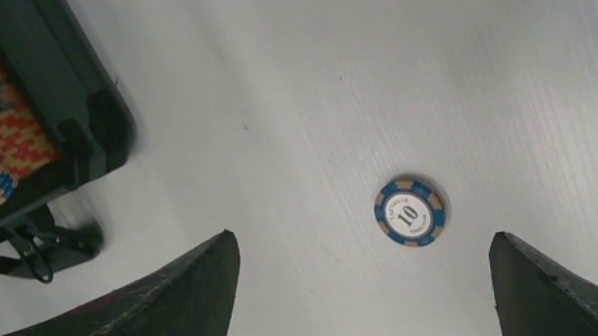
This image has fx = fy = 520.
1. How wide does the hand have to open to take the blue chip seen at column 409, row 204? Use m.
0.039 meters
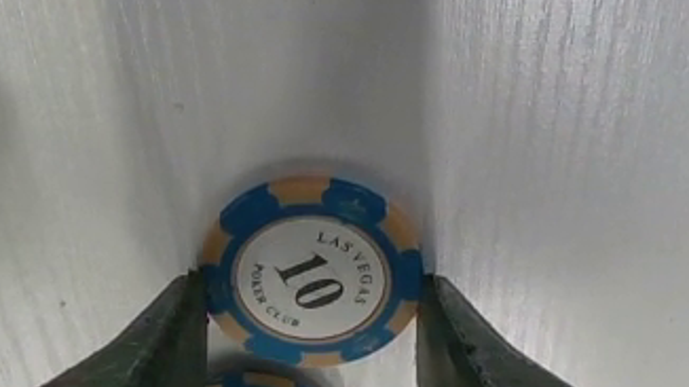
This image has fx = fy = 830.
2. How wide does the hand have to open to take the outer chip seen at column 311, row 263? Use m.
0.037 meters
